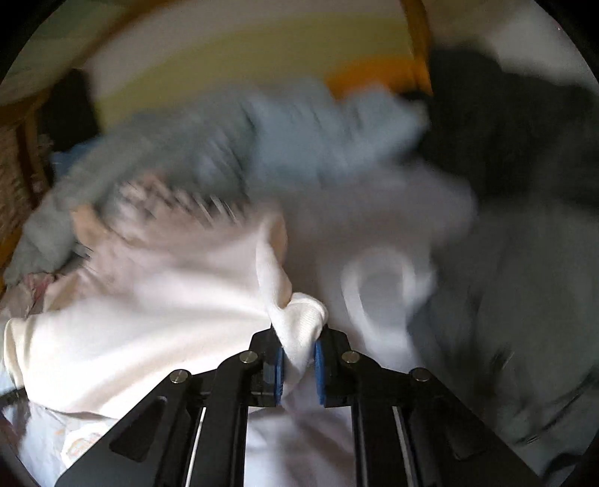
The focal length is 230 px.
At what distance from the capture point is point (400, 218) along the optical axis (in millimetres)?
309

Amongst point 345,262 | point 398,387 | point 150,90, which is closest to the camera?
point 398,387

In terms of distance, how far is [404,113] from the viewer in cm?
39.3

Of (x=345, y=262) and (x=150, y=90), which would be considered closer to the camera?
(x=345, y=262)

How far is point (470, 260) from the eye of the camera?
0.158 meters

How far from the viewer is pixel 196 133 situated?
470 millimetres

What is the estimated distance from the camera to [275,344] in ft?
0.306

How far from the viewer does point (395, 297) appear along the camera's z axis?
0.673 ft

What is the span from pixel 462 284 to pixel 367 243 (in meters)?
0.143

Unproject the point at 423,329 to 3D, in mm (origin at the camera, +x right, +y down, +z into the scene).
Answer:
(96, 57, 155)

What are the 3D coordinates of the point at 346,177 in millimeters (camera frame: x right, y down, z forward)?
(93, -150, 433)

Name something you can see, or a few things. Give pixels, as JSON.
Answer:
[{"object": "dark grey garment", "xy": [524, 300]}]

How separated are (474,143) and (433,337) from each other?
1.109ft

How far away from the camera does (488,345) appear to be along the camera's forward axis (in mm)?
102

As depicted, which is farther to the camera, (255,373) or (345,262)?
(345,262)

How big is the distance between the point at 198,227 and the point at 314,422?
0.880 ft

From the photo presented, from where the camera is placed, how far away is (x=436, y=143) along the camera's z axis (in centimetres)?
35.5

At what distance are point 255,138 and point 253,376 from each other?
51.1 centimetres
